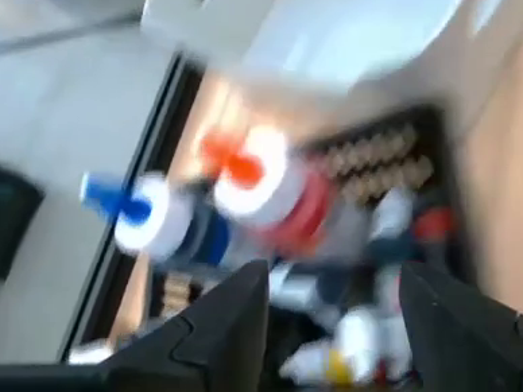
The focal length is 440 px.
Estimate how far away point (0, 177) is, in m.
1.924
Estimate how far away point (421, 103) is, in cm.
17.3
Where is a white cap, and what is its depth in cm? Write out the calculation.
Pixel: (154, 237)
Endpoints: (139, 252), (171, 188)
Size in the image = √((171 − 139)² + (252 − 188)²) = 72 px
Physical size ≈ 2.7 cm
Distance from the camera = focal length × physical size / size in the image = 440 × 2.7 / 72 = 16.5 cm
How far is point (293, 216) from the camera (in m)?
0.152
